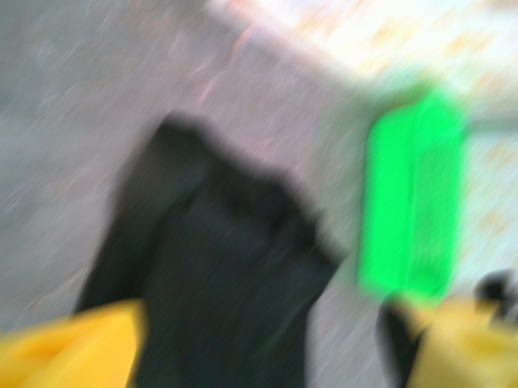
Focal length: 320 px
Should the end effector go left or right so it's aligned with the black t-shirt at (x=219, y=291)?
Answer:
left
